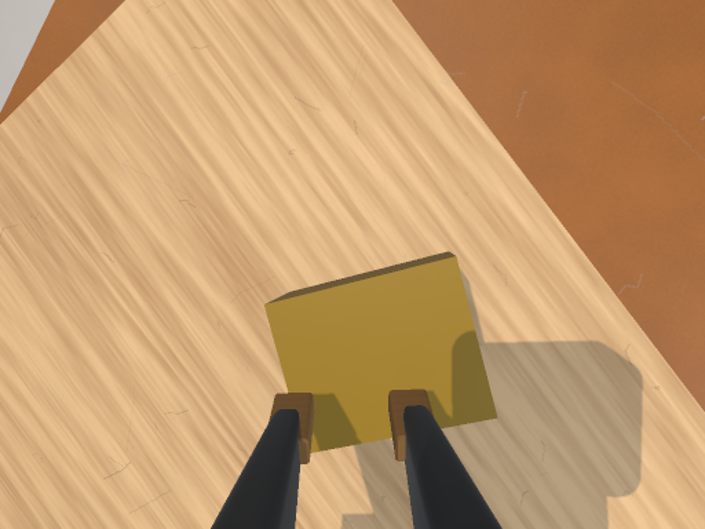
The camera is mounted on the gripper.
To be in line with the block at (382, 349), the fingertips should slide 0.9 centimeters to the right.
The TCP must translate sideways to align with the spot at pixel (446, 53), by 3.3 centimeters to the right.
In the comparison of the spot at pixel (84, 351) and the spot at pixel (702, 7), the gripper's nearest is the spot at pixel (84, 351).
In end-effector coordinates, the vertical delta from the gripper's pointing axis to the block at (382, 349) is 0.8 centimeters up.
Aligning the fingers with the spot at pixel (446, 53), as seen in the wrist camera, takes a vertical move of 9.2 centimeters up.
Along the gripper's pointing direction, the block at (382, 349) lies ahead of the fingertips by 1.3 centimeters.
